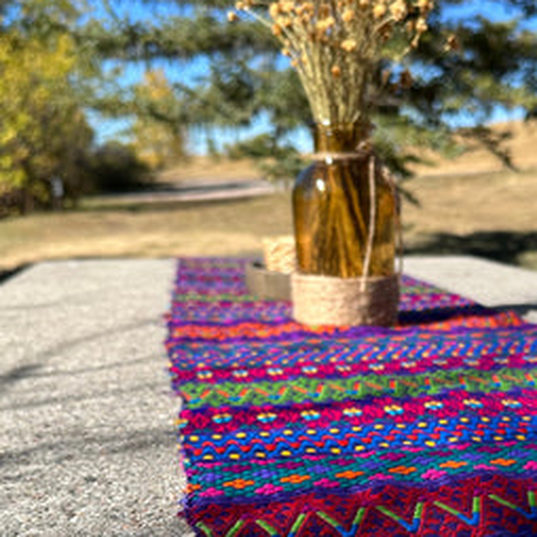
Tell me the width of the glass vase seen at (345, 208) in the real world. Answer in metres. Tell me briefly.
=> A grasp on the glass vase seen at (345, 208) requires a jaw opening of about 0.080m.
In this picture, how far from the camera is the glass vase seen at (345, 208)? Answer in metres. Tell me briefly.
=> Relative to the camera, the glass vase seen at (345, 208) sits at a depth of 0.903m.
